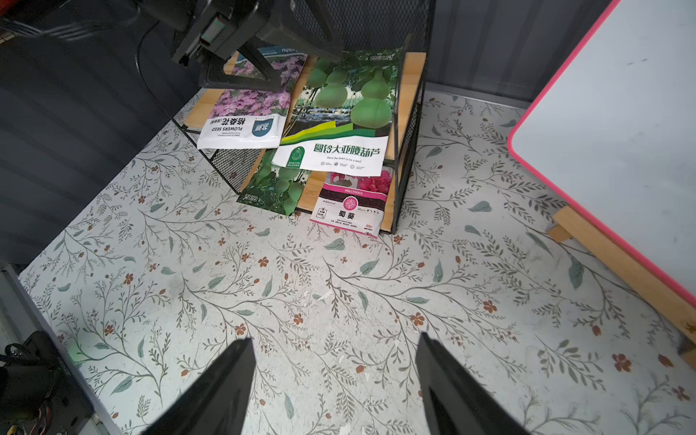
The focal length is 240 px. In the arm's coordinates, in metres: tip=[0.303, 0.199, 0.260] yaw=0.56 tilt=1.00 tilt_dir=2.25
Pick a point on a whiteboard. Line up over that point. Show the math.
Whiteboard: pixel (603, 136)
Going straight down, the gripper lands at: (374, 362)
Offset right in the image ≈ 0.265 m
Offset up in the image ≈ 0.197 m
Image right, in the arm's axes = (cos(yaw), sin(yaw)) = (cos(0.56), sin(0.56)) = (0.847, 0.531)
Image up, in the arm's axes = (-sin(yaw), cos(yaw)) = (-0.531, 0.847)
Move = offset right × image right + offset up × image up = 0.265 × (0.847, 0.531) + 0.197 × (-0.531, 0.847) = (0.120, 0.308) m
New position = tip + move = (0.303, 0.199) + (0.120, 0.308) = (0.423, 0.507) m
Length of the move = √(0.120² + 0.308²) = 0.331 m
Lined up before moving (within 0.02 m)? 0.331 ≥ 0.02, so no
